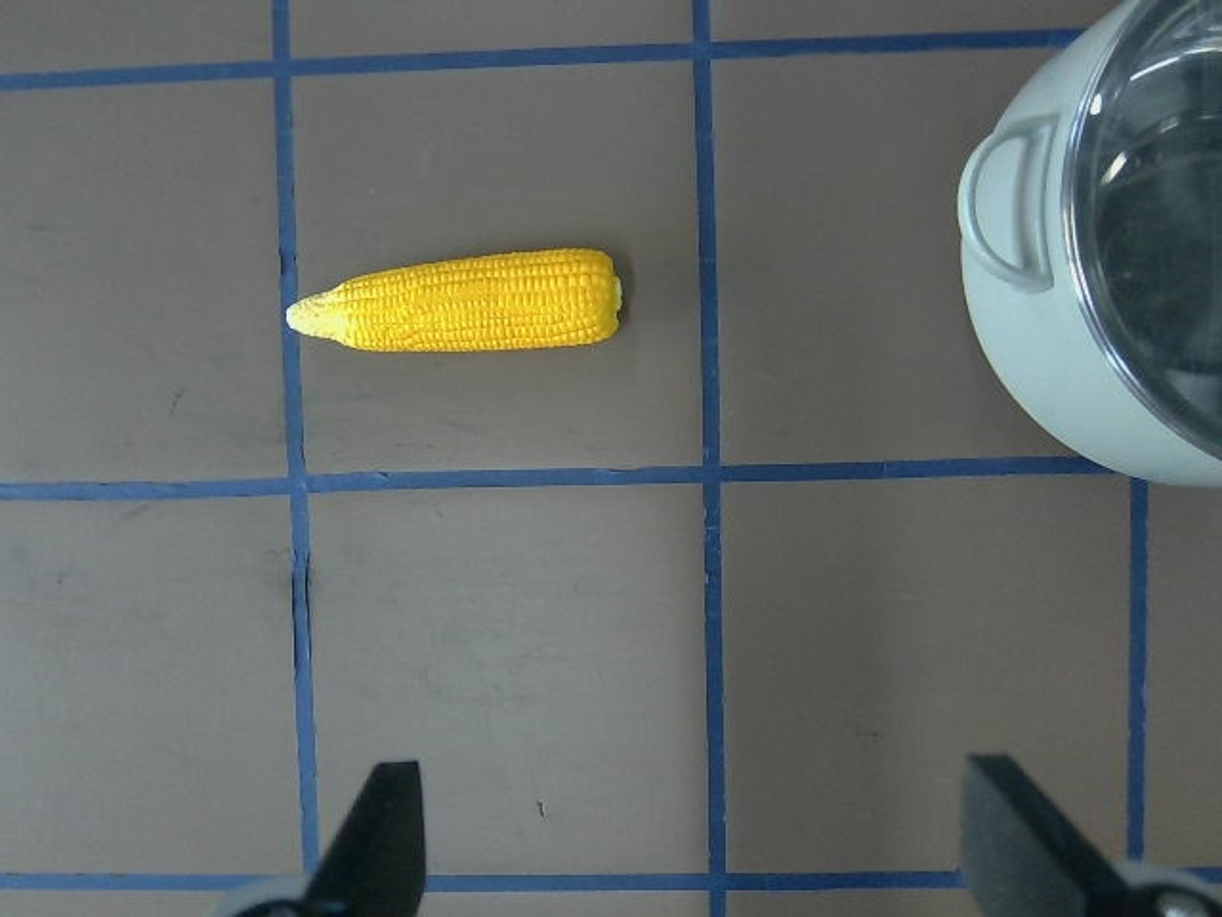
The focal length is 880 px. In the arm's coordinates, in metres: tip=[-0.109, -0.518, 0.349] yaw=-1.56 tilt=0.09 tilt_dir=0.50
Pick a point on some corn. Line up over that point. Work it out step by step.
Corn: at (524, 300)
Where the gripper would land: (664, 545)
Gap right in the image ≈ -0.072 m
Gap up in the image ≈ 0.135 m
Image right, in the arm's axes = (cos(yaw), sin(yaw)) = (cos(-1.56), sin(-1.56)) = (0.011, -1.000)
Image up, in the arm's axes = (-sin(yaw), cos(yaw)) = (1.000, 0.011)
Move = gap right · image right + gap up · image up = -0.072 · (0.011, -1.000) + 0.135 · (1.000, 0.011) = (0.134, 0.073) m
Goal = tip + move = (-0.109, -0.518) + (0.134, 0.073) = (0.025, -0.445) m
Length of the move = √(0.134² + 0.073²) = 0.153 m
Lined up to begin with (within 0.02 m)? 0.153 ≥ 0.02, so no
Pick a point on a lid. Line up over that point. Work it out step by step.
Lid: at (1142, 170)
Where the gripper would land: (664, 545)
Gap right in the image ≈ 0.243 m
Gap up in the image ≈ 0.194 m
Image right, in the arm's axes = (cos(yaw), sin(yaw)) = (cos(-1.56), sin(-1.56)) = (0.011, -1.000)
Image up, in the arm's axes = (-sin(yaw), cos(yaw)) = (1.000, 0.011)
Move = gap right · image right + gap up · image up = 0.243 · (0.011, -1.000) + 0.194 · (1.000, 0.011) = (0.197, -0.241) m
Goal = tip + move = (-0.109, -0.518) + (0.197, -0.241) = (0.088, -0.759) m
Length of the move = √(0.197² + (-0.241)²) = 0.311 m
Lined up to begin with (within 0.02 m)? 0.311 ≥ 0.02, so no
